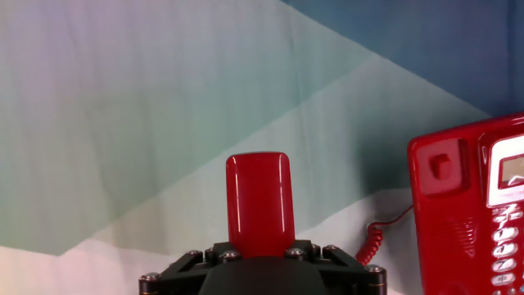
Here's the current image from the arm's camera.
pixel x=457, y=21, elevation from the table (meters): 0.000
